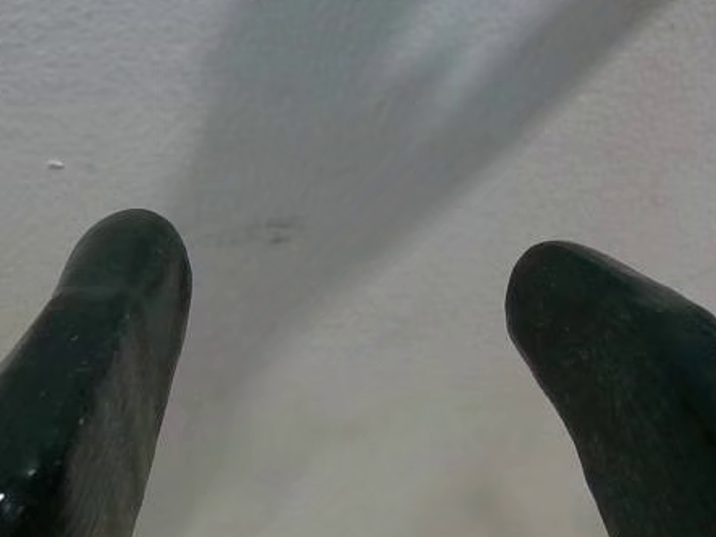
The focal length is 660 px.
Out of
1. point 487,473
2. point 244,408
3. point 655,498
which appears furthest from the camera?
point 487,473

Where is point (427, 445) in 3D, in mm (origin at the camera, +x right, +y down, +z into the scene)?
(44, 114, 433)

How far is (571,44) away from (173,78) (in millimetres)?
148

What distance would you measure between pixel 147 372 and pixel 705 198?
0.324 meters

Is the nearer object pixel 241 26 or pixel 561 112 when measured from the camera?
pixel 241 26

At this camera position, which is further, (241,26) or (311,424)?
(311,424)

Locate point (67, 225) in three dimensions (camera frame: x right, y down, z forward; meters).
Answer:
(-0.110, -0.016, 0.241)

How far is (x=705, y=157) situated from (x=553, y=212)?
0.075 meters

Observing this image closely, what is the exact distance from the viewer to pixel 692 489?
67 mm

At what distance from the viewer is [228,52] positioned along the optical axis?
0.212 metres

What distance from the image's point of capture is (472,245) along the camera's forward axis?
0.312m

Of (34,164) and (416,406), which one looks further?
(416,406)

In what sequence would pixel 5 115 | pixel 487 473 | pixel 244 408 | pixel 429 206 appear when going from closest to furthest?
pixel 5 115, pixel 429 206, pixel 244 408, pixel 487 473

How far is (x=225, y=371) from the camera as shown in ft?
1.073

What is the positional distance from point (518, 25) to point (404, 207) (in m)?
0.087

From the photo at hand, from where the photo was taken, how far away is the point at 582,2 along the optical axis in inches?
9.33

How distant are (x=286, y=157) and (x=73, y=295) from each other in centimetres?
17.9

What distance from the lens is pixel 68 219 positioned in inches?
9.41

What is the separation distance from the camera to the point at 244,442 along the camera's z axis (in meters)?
0.375

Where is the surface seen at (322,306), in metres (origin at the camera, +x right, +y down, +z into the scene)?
(-0.017, 0.018, 0.313)

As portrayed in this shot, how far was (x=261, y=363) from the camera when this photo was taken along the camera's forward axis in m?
0.330

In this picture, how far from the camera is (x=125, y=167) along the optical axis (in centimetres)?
23.1

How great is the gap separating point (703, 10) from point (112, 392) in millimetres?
269
